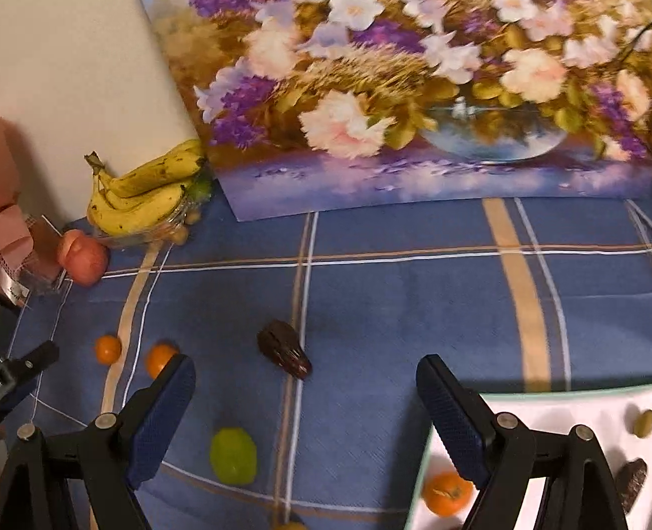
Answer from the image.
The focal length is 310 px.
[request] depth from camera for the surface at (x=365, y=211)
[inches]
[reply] 13.1 in
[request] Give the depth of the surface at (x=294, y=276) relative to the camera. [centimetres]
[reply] 30.4 cm
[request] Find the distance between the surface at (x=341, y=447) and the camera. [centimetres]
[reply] 21.1 cm
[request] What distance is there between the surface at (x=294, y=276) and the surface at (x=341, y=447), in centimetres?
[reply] 16.7 cm
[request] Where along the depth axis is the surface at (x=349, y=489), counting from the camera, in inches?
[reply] 7.5 in
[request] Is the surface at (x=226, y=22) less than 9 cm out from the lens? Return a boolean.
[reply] False
